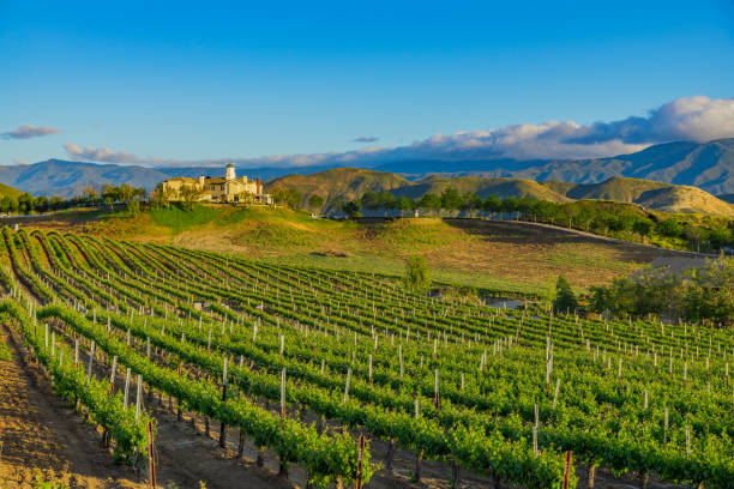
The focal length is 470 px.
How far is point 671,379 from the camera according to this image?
28.8 metres

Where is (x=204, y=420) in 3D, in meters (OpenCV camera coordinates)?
(-7.58, 8.20, 21.98)

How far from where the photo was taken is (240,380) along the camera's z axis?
23.2 meters

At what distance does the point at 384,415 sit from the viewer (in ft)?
58.3

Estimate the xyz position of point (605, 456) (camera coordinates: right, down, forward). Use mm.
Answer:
(7883, 7010, 15602)

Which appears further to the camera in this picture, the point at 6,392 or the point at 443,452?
the point at 6,392

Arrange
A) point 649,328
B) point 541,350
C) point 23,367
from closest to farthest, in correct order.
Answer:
point 23,367, point 541,350, point 649,328

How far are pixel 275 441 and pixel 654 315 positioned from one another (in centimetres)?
5832

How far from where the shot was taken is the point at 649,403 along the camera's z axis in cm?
2330

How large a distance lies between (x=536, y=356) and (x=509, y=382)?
28.1 feet

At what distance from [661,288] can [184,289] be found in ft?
200

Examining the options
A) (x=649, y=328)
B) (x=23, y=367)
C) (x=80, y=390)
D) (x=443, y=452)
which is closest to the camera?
(x=443, y=452)

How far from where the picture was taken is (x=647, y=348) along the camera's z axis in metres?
40.6

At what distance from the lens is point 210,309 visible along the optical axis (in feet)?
167

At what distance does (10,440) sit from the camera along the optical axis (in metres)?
17.2

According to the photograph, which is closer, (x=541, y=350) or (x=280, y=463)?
(x=280, y=463)

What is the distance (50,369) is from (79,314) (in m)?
16.1

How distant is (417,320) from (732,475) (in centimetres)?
3660

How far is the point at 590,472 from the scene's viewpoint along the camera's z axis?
1598 cm

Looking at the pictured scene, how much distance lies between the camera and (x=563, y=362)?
32.0 m

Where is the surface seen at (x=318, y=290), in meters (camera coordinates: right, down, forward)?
(-6.89, 6.55, 66.88)

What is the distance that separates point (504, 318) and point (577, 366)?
764 inches

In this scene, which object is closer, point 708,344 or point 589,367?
point 589,367
